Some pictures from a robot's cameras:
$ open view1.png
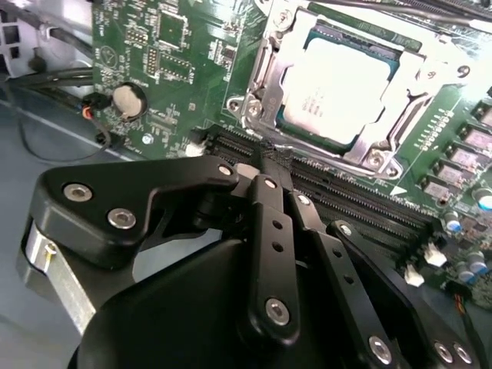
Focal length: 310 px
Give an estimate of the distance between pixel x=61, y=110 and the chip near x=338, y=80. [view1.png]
20.8 cm

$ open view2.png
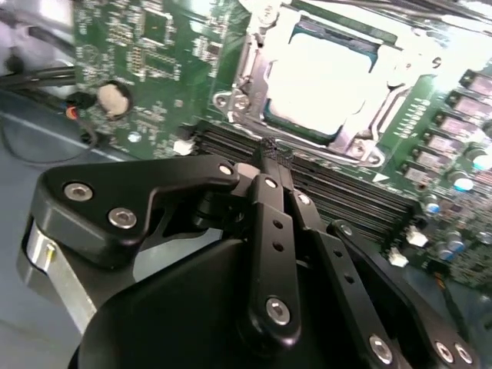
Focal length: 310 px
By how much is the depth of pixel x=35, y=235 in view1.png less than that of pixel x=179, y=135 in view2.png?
10.4 cm

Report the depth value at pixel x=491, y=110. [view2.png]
14.4 cm

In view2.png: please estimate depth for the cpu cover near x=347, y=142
16.5 cm

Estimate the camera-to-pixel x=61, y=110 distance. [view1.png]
23.5 cm

